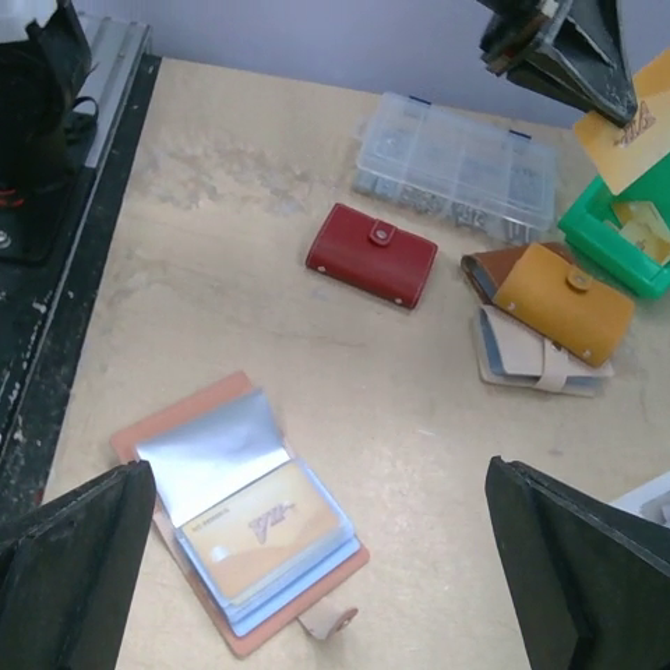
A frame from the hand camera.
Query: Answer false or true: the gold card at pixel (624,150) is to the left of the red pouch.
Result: false
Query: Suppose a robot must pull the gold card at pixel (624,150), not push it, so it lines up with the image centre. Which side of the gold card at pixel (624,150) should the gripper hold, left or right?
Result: left
